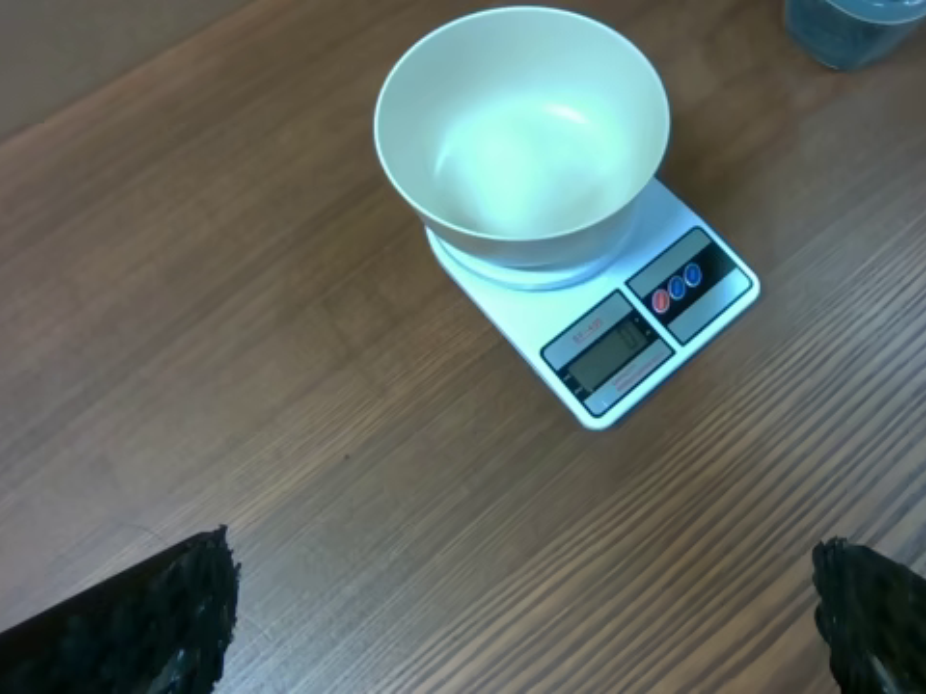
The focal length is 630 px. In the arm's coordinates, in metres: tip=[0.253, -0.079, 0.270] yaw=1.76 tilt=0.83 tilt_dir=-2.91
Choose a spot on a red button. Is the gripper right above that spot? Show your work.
Red button: at (660, 299)
Going straight down, the gripper lands at: (560, 586)
Gap right in the image ≈ 0.064 m
Gap up in the image ≈ 0.172 m
Image right, in the arm's axes = (cos(yaw), sin(yaw)) = (cos(1.76), sin(1.76)) = (-0.188, 0.982)
Image up, in the arm's axes = (-sin(yaw), cos(yaw)) = (-0.982, -0.188)
Move = gap right × image right + gap up × image up = 0.064 × (-0.188, 0.982) + 0.172 × (-0.982, -0.188) = (-0.181, 0.031) m
New position = tip + move = (0.253, -0.079) + (-0.181, 0.031) = (0.072, -0.048) m
Distance to move = √((-0.181)² + 0.031²) = 0.184 m
Lined up (within 0.02 m)? 0.184 ≥ 0.02, so no
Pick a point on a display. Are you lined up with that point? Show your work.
Display: at (622, 344)
Going straight down, the gripper lands at: (560, 586)
Gap right in the image ≈ 0.039 m
Gap up in the image ≈ 0.142 m
Image right, in the arm's axes = (cos(yaw), sin(yaw)) = (cos(1.76), sin(1.76)) = (-0.188, 0.982)
Image up, in the arm's axes = (-sin(yaw), cos(yaw)) = (-0.982, -0.188)
Move = gap right × image right + gap up × image up = 0.039 × (-0.188, 0.982) + 0.142 × (-0.982, -0.188) = (-0.147, 0.012) m
New position = tip + move = (0.253, -0.079) + (-0.147, 0.012) = (0.106, -0.067) m
Distance to move = √((-0.147)² + 0.012²) = 0.147 m
Lined up (within 0.02 m)? 0.147 ≥ 0.02, so no
